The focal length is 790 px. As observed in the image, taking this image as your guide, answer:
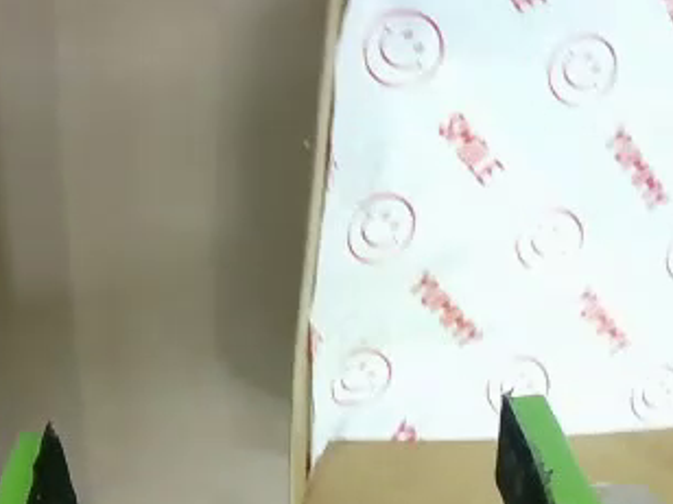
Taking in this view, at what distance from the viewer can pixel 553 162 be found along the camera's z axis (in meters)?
0.189

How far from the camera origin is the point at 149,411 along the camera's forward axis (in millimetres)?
209

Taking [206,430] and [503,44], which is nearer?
[503,44]

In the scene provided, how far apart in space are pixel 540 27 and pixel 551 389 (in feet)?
0.337

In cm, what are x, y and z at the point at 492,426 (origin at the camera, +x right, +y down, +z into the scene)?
(4.5, 5.1, 22.2)

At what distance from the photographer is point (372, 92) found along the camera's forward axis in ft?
0.575

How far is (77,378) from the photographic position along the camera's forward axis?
20.3cm

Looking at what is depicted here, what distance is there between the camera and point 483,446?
0.222 m

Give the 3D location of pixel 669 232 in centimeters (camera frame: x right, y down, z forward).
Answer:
(9.0, -0.4, 20.1)

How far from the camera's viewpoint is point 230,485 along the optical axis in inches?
8.76

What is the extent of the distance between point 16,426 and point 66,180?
7.8 centimetres

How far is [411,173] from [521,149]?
1.08 inches

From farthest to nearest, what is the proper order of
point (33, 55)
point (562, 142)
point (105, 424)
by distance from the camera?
point (105, 424)
point (562, 142)
point (33, 55)

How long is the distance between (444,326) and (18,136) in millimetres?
117

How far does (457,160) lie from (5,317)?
0.400 feet

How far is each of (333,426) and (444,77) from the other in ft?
0.326

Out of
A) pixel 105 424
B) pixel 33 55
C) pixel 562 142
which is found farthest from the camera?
pixel 105 424

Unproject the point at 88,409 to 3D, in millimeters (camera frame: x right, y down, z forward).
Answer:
(-67, 44, 208)

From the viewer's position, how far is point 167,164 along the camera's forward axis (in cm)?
18.1

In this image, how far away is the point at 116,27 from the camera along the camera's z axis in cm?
16.6

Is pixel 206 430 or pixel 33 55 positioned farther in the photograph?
pixel 206 430

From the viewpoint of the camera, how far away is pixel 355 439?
0.717ft
